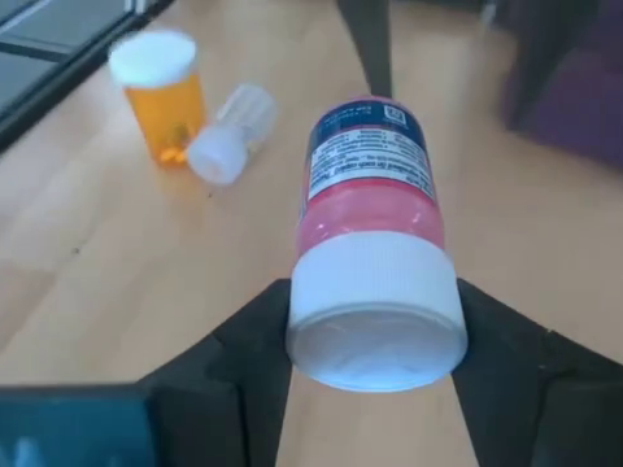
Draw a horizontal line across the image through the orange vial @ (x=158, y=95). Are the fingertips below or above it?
Below.
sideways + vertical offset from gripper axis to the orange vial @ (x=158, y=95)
9.9 cm to the left and 4.7 cm up.
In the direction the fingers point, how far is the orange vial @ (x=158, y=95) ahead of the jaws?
13.3 cm.
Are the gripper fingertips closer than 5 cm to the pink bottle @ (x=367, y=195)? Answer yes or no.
Yes.
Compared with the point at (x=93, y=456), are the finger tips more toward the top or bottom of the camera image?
Top.
